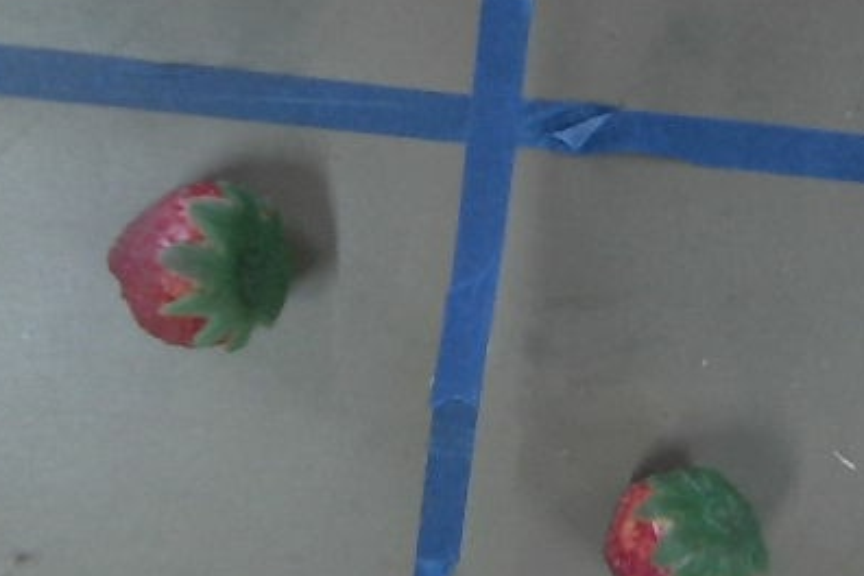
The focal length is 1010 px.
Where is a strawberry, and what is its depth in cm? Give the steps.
Pixel: (199, 267)
Opposite edges: (138, 319), (278, 215)
Span in the image = √((278 - 138)² + (319 - 215)²) = 174 px
True span ≈ 3.2 cm
Depth = focal length × true span / span in the image = 1010 × 3.2 / 174 = 18.6 cm
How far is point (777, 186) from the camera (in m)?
0.21
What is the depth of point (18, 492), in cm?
22.3
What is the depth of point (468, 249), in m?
0.21
